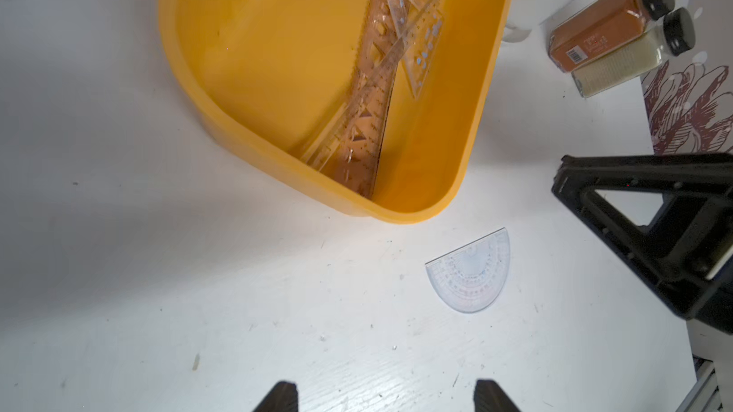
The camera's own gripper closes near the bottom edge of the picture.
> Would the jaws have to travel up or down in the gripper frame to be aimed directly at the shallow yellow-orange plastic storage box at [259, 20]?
up
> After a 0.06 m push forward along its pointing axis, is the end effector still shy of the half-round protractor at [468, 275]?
yes
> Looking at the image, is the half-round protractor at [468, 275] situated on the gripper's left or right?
right
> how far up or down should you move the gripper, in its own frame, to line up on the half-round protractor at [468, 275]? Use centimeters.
down 7.3
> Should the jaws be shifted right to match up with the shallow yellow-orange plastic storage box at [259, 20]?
no
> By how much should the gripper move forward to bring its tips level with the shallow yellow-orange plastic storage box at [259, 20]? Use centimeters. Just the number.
16.7
